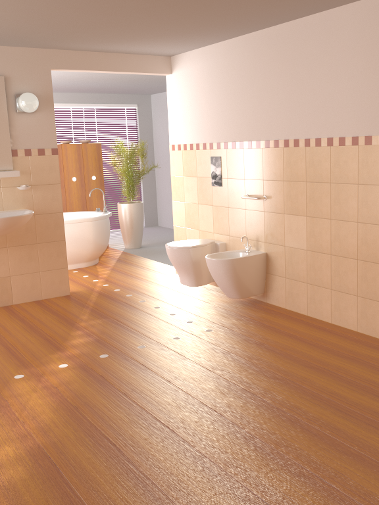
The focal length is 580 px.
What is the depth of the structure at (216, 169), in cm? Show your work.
Endpoints: (215, 156), (217, 186)
Actual span ≈ 28.2 cm
Span in pixels = √((217 - 215)² + (186 - 156)²) = 30 px
Depth = focal length × actual span / span in pixels = 580 × 28.2 / 30 = 545.2 cm
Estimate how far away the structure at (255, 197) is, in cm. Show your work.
Endpoints: (241, 196), (267, 198)
Actual span ≈ 22.2 cm
Span in pixels = √((267 - 241)² + (198 - 196)²) = 26 px
Depth = focal length × actual span / span in pixels = 580 × 22.2 / 26 = 495.2 cm
